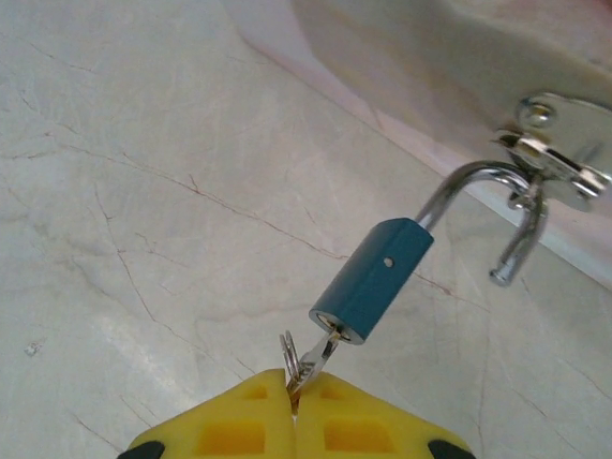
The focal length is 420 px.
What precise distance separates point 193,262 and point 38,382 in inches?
3.22

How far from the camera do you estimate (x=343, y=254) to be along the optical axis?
146mm

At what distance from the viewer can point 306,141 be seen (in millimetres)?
154

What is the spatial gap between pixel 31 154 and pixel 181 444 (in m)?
0.165

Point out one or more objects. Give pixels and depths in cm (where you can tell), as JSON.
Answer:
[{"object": "small wire ring", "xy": [286, 352]}, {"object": "key", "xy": [314, 359]}, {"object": "hasp", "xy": [577, 139], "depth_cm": 7.5}, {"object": "padlock", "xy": [371, 281], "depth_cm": 8.1}, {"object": "polished steel shackle", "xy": [464, 182]}]

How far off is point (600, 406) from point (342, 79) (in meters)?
0.129

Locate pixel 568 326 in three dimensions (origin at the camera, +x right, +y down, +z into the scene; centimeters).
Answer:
(8.0, 3.0, 13.1)

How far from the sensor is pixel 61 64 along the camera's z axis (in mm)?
180

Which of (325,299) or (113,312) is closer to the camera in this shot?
(325,299)

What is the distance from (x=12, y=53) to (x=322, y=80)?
14.6 cm

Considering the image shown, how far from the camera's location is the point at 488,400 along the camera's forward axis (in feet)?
0.433

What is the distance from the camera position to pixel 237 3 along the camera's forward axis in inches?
6.46

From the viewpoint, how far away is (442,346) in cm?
13.7

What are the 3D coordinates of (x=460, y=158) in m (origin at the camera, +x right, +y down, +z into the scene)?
(0.047, -0.022, 0.131)

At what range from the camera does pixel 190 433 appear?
0.215 ft

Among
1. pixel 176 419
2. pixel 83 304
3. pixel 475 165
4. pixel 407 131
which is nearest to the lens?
pixel 176 419

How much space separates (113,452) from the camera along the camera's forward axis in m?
0.152

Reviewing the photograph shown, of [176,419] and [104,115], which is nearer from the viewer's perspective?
[176,419]
